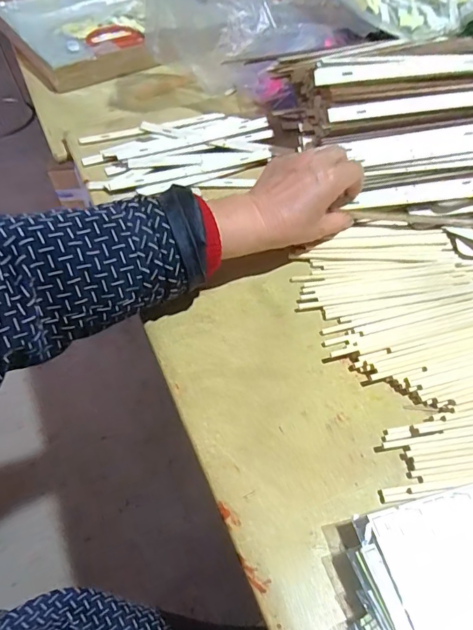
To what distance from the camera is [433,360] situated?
364 mm

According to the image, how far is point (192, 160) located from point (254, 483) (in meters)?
0.400

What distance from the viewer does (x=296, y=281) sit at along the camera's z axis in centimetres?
44.2

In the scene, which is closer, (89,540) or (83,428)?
(89,540)

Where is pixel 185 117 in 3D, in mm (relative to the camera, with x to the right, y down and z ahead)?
(-68, -261, 636)

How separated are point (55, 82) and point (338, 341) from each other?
1.981 ft

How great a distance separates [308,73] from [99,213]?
33.2 cm

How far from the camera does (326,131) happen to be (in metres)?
0.489

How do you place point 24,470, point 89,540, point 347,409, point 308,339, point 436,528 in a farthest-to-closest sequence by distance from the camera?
point 24,470 → point 89,540 → point 308,339 → point 347,409 → point 436,528

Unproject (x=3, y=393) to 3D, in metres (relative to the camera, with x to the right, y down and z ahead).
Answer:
(-0.592, 0.213, 1.106)

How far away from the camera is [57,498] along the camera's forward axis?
0.986 metres

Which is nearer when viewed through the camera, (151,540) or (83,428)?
(151,540)

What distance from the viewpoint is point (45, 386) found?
1.145 m

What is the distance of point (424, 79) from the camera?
488 millimetres

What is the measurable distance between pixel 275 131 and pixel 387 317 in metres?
0.339

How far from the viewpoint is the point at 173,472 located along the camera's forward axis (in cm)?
103.3

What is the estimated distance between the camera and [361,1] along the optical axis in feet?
1.842

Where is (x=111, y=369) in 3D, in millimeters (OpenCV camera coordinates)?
(-340, 162, 1192)

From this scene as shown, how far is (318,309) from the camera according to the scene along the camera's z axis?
0.416 m

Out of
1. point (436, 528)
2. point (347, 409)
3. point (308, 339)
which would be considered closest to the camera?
point (436, 528)

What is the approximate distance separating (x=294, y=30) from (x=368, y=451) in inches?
20.74

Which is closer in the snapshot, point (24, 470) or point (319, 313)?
point (319, 313)

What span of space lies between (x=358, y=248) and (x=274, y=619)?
34.6cm
